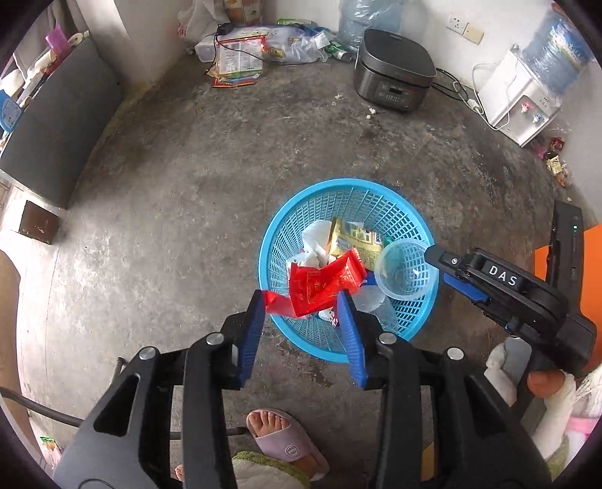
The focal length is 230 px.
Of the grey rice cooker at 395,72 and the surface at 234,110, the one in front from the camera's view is the grey rice cooker at 395,72.
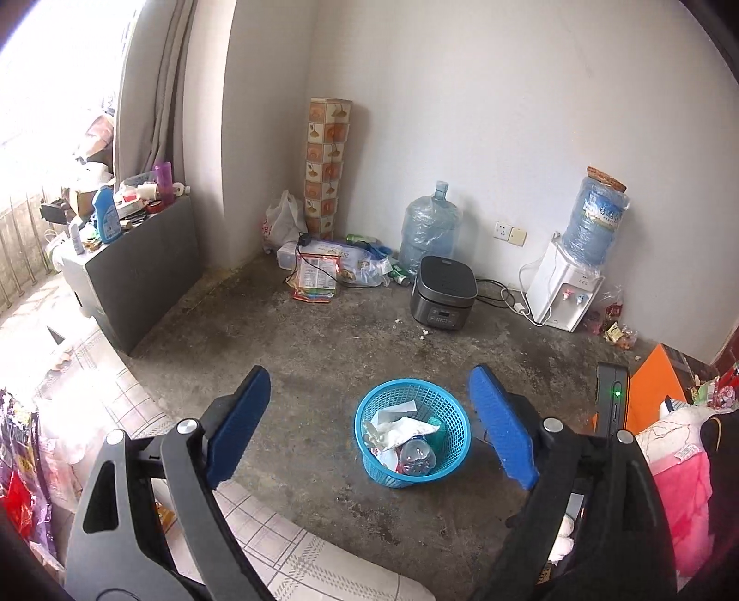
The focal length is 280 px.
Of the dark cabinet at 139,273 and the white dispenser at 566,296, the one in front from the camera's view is the dark cabinet.
